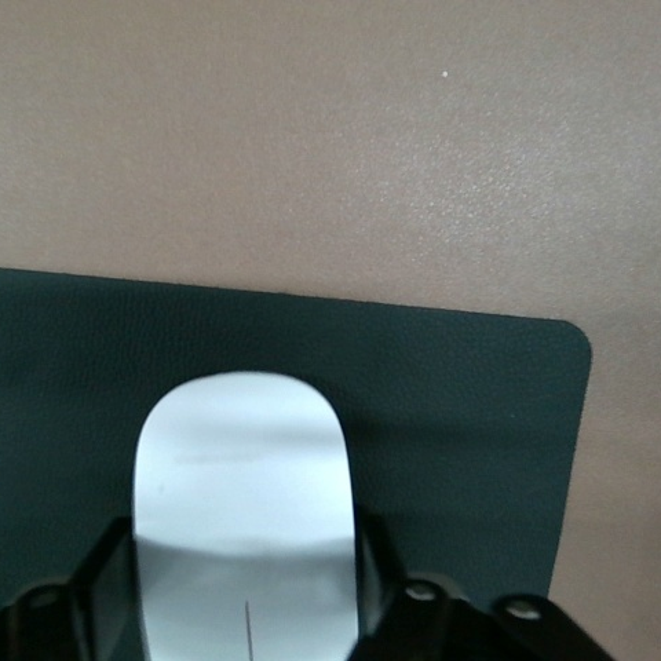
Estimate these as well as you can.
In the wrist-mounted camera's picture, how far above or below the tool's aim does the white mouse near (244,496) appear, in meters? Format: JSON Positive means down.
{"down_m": -0.022}
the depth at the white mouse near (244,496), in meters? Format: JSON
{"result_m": 0.141}
